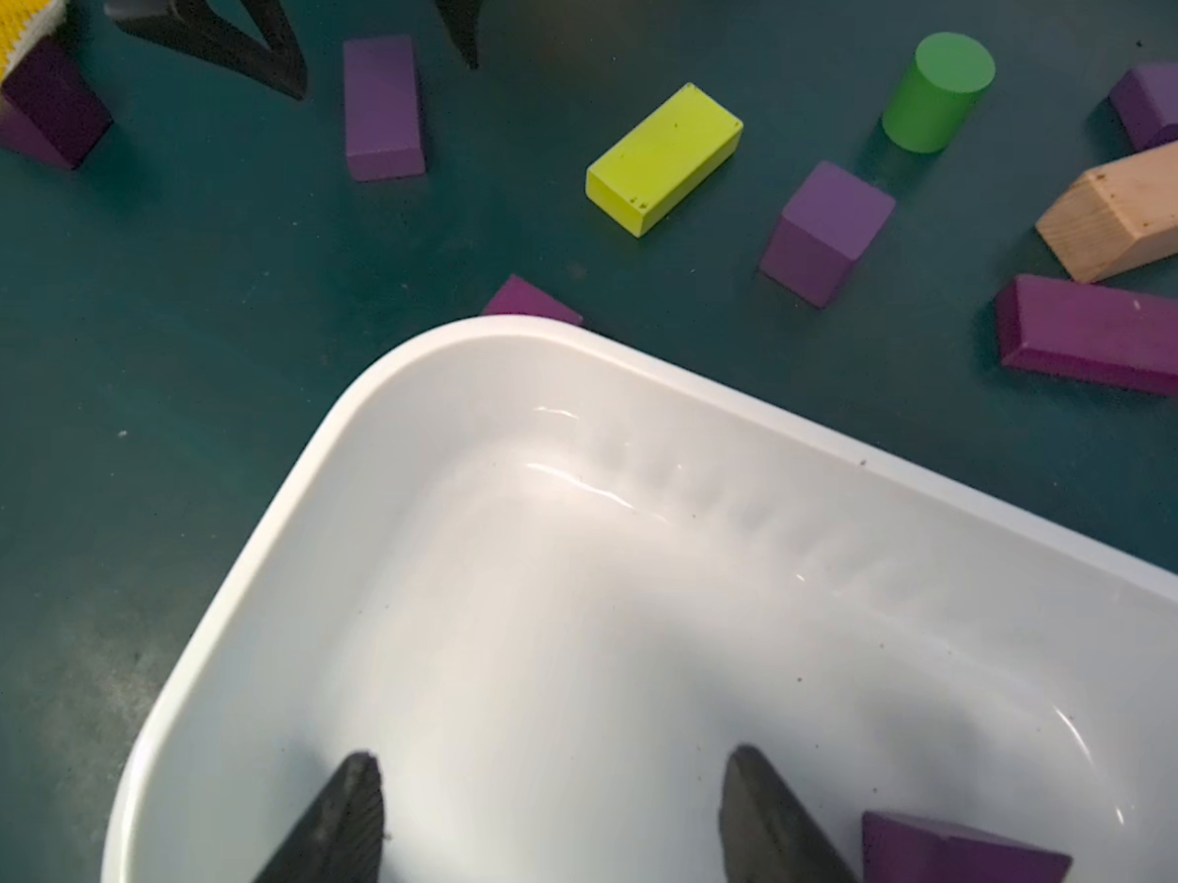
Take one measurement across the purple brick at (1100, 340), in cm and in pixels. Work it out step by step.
True span ≈ 3.2 cm
Edges: (1094, 382), (1110, 288)
Span in pixels = √((1110 - 1094)² + (382 - 288)²) = 95 px
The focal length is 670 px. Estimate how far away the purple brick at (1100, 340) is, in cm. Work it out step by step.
Distance = focal length × true span / span in pixels = 670 × 3.2 / 95 = 22.6 cm
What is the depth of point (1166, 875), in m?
0.171
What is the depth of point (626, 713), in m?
0.199
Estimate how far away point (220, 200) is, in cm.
27.7
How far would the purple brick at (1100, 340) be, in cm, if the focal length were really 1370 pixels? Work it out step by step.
Distance = focal length × true span / span in pixels = 1370 × 3.2 / 95 = 46.1 cm
